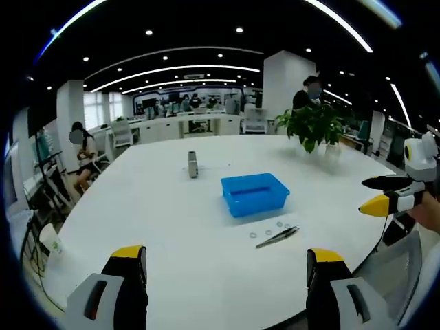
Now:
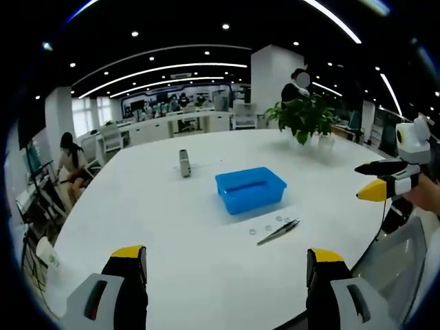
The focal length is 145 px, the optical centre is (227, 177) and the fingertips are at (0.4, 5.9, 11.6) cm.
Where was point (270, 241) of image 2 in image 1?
[269, 245]
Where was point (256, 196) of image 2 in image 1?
[259, 201]
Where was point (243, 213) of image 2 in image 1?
[245, 216]
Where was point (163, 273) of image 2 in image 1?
[165, 270]
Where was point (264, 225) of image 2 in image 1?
[264, 229]
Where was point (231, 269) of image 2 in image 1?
[230, 269]
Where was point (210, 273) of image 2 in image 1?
[210, 272]
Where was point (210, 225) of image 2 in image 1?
[213, 226]
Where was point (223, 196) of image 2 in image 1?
[228, 199]
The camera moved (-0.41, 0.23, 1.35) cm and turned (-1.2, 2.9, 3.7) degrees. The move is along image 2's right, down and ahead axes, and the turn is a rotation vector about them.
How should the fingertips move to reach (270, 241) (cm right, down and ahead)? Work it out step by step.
Same point in image 1: (269, 245)
Lens distortion: too large to triangulate
Depth by eye ≈ 27.4 cm
Right of the camera ≈ 9.0 cm
Down from the camera ≈ 13.3 cm
Offset = (right, down, depth) − fingertips = (9.0, 13.3, 27.4) − (0.4, 5.9, 11.6) = (8.6, 7.4, 15.8) cm
Would closing now pinch that exact spot? no
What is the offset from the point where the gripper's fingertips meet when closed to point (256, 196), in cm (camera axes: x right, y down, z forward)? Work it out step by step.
Same point in image 1: (259, 201)
Lens distortion: small
Without the rotation = (259, 201) rotated by (1.2, -2.9, -3.7) degrees = (253, 196)
Disparity in x = 253 − 256 = -3 px, too small to triangulate
Depth by eye ≈ 34.1 cm
Right of the camera = (x − centre x) × depth / focal length = (256 − 227) × 34.1 / 145 = 6.8 cm
Down from the camera = (y − centre y) × depth / focal length = (196 − 177) × 34.1 / 145 = 4.5 cm
Offset = (right, down, depth) − fingertips = (6.8, 4.5, 34.1) − (0.4, 5.9, 11.6) = (6.4, -1.4, 22.5) cm
Would closing now pinch that exact spot? no
